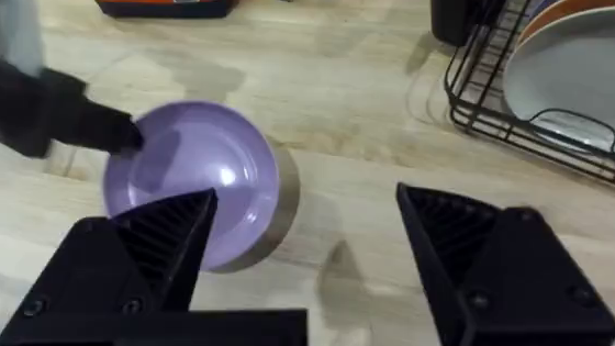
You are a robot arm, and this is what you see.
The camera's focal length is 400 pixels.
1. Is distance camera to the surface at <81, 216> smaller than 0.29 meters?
No
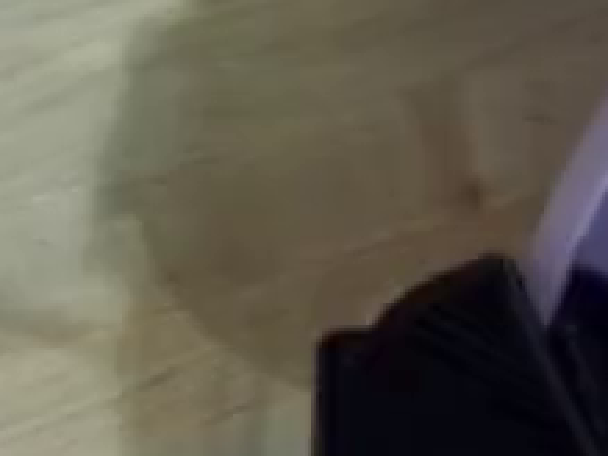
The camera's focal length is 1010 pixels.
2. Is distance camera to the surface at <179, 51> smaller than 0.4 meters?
Yes
